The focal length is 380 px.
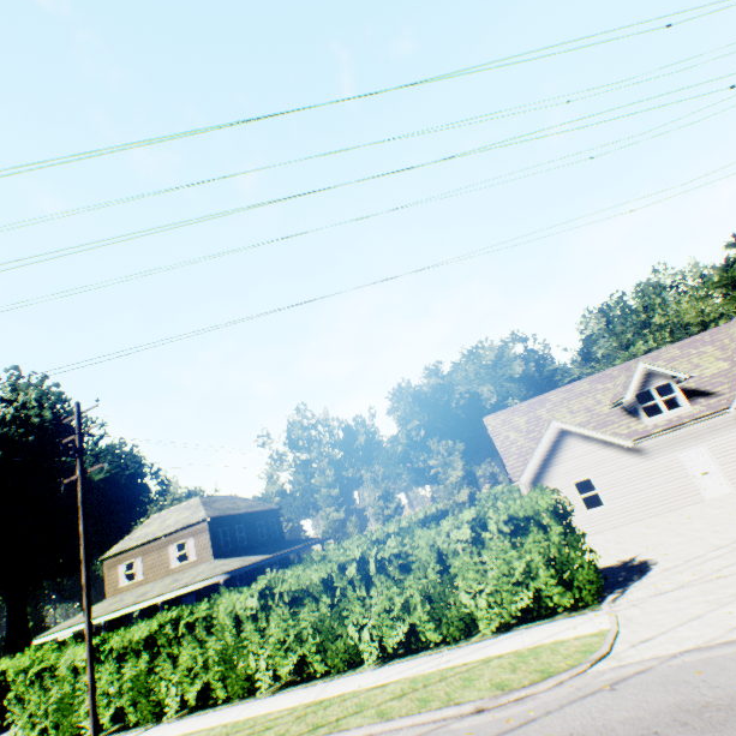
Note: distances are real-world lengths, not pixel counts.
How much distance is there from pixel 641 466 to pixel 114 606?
111ft

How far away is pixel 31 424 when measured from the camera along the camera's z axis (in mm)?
45639

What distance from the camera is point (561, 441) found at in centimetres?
2023

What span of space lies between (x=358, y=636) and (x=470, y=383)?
2376 inches

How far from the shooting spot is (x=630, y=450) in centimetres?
1917

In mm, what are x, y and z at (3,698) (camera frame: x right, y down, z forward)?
(-21541, 19541, 22230)

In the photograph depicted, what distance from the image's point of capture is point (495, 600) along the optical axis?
1096cm

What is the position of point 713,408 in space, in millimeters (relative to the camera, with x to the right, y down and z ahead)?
(16462, 1993, 18462)

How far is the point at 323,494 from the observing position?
7297 centimetres

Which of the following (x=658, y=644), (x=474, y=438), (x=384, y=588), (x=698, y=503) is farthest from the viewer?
(x=474, y=438)

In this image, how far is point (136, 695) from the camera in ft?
43.7

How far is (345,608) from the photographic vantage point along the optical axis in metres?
11.9

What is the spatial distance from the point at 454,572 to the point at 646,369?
16.0 metres

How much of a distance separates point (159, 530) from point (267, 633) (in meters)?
22.2

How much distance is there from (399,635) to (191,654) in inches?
309

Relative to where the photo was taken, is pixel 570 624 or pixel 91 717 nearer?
pixel 570 624

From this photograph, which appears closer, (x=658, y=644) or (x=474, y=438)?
(x=658, y=644)

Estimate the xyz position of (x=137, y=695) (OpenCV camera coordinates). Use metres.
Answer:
(-7.94, 11.32, 13.02)

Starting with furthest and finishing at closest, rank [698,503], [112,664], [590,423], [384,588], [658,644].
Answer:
1. [590,423]
2. [698,503]
3. [112,664]
4. [384,588]
5. [658,644]

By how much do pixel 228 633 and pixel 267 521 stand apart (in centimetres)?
2332

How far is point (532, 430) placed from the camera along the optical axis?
23104mm

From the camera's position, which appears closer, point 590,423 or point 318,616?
point 318,616

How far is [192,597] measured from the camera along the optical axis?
2728 cm
